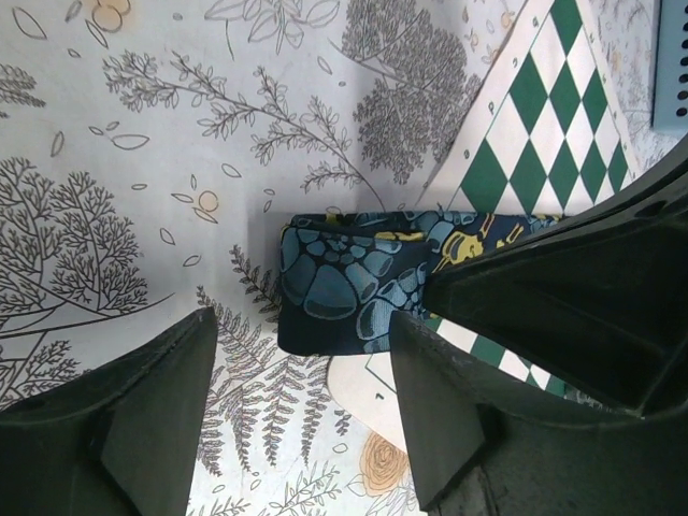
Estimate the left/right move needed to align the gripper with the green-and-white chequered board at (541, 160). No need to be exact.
Right 6 in
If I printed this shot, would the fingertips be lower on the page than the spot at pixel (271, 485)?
No
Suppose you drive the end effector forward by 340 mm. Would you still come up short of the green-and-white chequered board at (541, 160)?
No
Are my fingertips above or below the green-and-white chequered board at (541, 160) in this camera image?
Below
